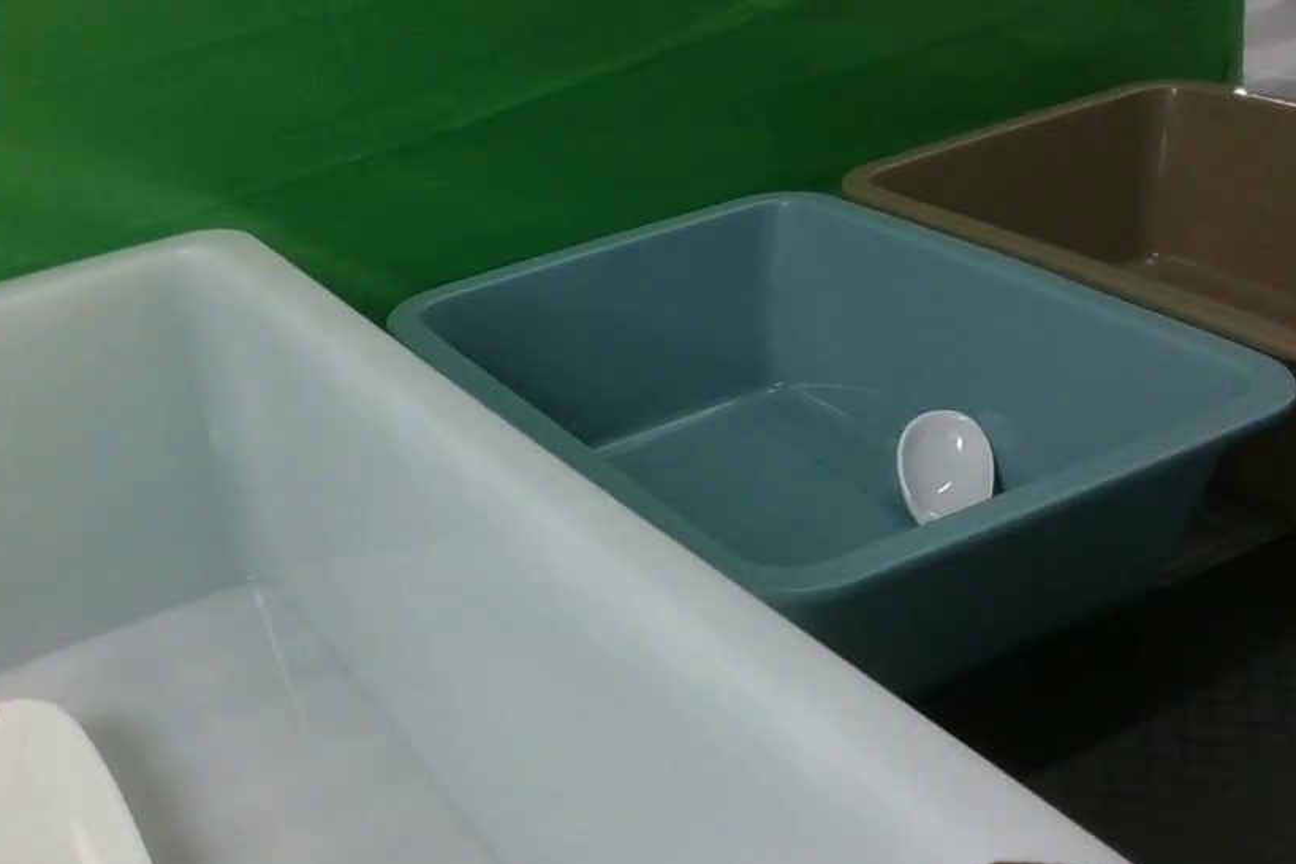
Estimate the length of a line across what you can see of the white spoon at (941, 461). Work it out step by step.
Real size ≈ 3.9 cm
Edges: (898, 476), (989, 446)
Size in the image = √((989 − 898)² + (476 − 446)²) = 96 px
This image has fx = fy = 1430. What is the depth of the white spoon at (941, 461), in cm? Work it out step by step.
Depth = focal length × real size ÷ size in the image = 1430 × 3.9 ÷ 96 = 58.1 cm
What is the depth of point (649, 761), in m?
0.330
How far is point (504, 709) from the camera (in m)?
0.407
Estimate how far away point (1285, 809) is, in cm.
43.4
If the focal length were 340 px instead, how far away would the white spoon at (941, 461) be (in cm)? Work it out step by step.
Depth = focal length × real size ÷ size in the image = 340 × 3.9 ÷ 96 = 13.8 cm
